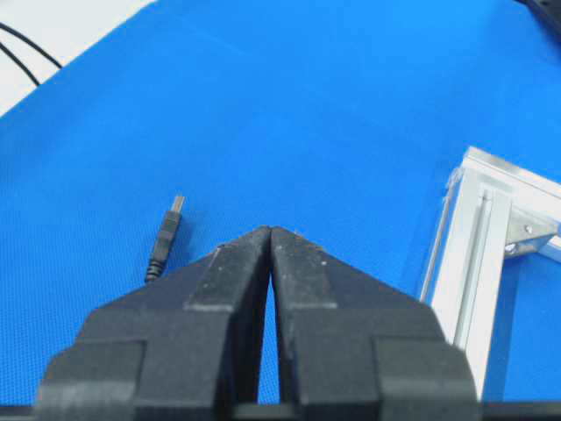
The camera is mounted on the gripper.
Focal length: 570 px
| more distant of the spot at (256, 138) / the spot at (87, 252) | the spot at (256, 138) |
| the spot at (526, 370) z-depth | 26.8 centimeters |
| range to the spot at (206, 200) | 29.3 centimeters |
| the spot at (145, 325) range from camera | 7.6 centimeters |
| the spot at (152, 219) distance to camera | 27.8 centimeters |
| the spot at (256, 138) / the spot at (206, 200) distance | 5.9 centimeters |
| the spot at (171, 224)–the spot at (145, 325) distance | 19.0 centimeters |
| distance between the spot at (526, 370) and the spot at (87, 252) | 21.1 centimeters |
